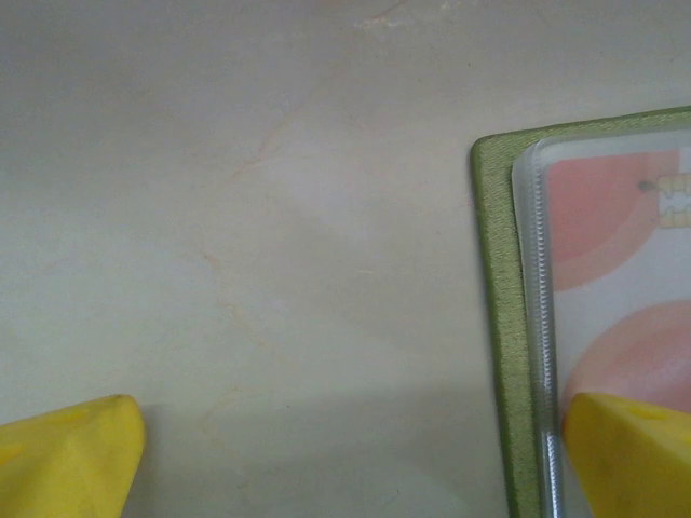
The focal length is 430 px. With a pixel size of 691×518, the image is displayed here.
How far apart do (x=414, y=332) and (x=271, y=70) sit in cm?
7.0

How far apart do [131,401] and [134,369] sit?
0.46 inches

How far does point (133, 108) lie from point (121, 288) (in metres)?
0.04

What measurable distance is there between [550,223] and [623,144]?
25 mm

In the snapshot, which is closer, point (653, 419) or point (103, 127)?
point (653, 419)

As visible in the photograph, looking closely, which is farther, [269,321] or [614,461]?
[269,321]

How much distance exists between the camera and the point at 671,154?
9.0 cm

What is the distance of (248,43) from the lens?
98 mm

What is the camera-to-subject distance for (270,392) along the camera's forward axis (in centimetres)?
10.1

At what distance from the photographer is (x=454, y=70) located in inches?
3.83

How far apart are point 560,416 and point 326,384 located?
53 millimetres

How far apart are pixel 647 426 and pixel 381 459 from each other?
0.182 ft

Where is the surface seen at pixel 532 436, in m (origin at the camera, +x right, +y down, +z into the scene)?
(0.043, 0.041, 0.097)

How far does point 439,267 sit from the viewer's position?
3.89 inches

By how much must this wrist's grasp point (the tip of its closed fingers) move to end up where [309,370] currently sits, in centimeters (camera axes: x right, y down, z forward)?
(-1.0, -0.8, 0.7)

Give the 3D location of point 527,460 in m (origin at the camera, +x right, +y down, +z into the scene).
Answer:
(0.042, 0.047, 0.097)

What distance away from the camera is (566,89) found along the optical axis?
0.319 feet

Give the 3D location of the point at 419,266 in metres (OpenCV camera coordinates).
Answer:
(0.017, 0.002, 0.099)

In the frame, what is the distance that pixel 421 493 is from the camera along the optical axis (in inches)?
3.98

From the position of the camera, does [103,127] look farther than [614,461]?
Yes

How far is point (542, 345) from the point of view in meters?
0.09

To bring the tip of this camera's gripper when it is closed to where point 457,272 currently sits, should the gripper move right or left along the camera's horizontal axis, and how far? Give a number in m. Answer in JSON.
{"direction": "right", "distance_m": 0.024}

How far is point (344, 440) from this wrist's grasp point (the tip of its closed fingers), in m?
0.01

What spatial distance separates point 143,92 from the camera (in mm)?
99

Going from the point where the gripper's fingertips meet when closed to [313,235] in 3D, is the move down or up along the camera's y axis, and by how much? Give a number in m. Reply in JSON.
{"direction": "up", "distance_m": 0.040}
